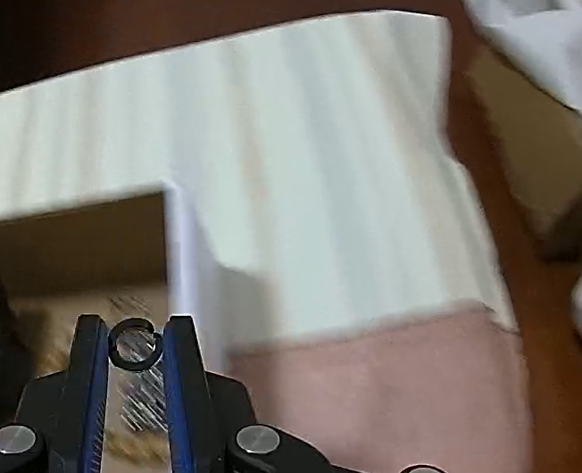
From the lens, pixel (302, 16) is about 97 centimeters away.
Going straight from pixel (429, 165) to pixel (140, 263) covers 15 centimeters.
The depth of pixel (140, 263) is 24 centimeters.
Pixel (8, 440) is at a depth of 7 centimeters.
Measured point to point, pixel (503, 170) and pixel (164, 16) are 70 centimeters apart.
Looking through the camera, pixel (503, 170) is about 76 centimeters away.
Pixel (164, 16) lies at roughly 102 centimeters from the camera.
